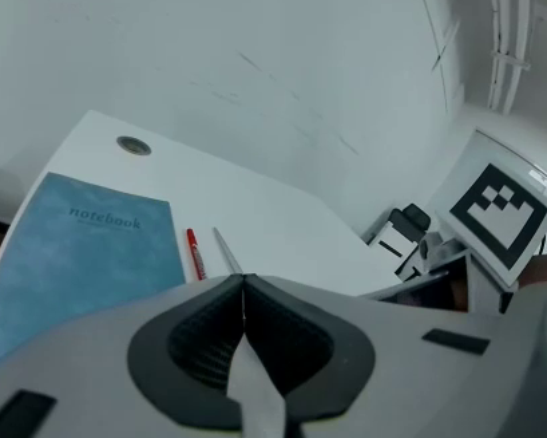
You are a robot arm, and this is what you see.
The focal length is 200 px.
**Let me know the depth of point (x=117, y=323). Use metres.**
0.057 m

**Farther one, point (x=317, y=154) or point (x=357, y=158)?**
point (x=357, y=158)

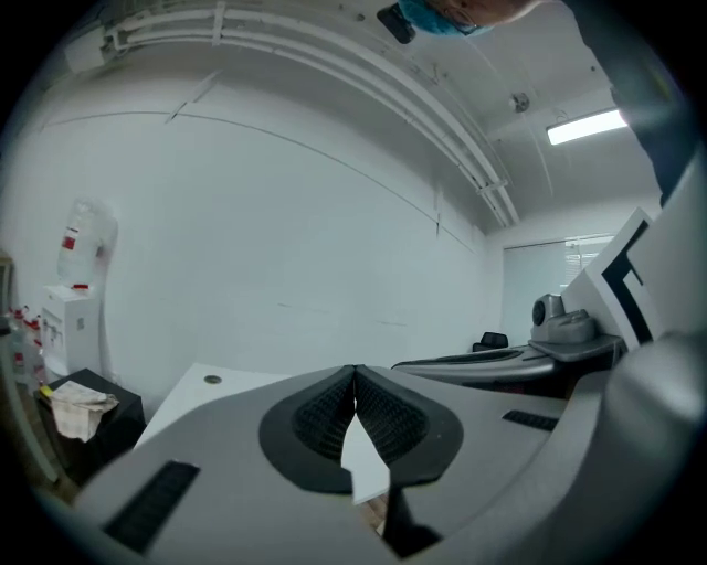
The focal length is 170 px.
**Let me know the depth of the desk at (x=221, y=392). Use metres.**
0.418 m

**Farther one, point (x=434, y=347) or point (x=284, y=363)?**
point (x=434, y=347)

